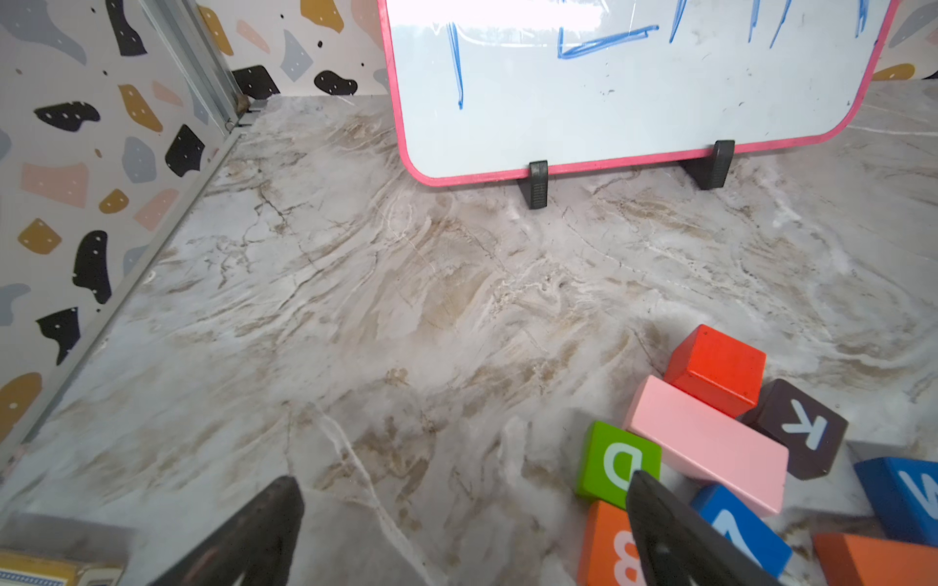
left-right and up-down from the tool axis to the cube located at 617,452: 66mm to the right / 29mm down
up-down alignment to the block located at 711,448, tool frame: 27mm down
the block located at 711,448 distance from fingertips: 116mm
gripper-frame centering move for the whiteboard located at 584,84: 83mm to the right / 112mm up
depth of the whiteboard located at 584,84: 224mm
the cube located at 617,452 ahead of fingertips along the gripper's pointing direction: 37mm
